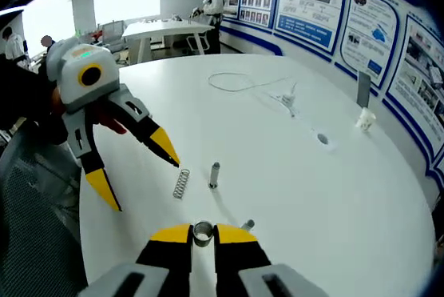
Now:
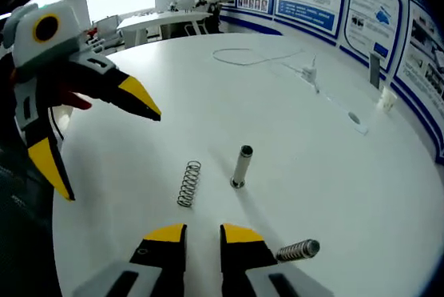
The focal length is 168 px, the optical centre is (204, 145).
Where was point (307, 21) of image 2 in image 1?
[305, 37]
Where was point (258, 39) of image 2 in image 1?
[251, 61]
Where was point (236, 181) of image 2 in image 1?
[212, 183]
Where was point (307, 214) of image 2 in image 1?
[260, 210]
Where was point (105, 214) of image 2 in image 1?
[123, 202]
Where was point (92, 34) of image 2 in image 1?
[97, 36]
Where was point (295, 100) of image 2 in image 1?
[270, 124]
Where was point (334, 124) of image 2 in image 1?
[300, 145]
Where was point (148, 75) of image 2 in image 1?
[152, 95]
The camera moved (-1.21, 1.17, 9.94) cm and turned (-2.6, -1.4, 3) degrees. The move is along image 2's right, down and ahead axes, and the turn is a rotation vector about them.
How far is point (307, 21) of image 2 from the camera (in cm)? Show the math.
Same point in image 1: (305, 37)
Lens distortion: too large to triangulate
Depth by eye ≈ 146.3 cm
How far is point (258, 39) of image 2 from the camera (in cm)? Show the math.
Same point in image 1: (251, 61)
Lens distortion: too large to triangulate
Depth by eye ≈ 63.4 cm
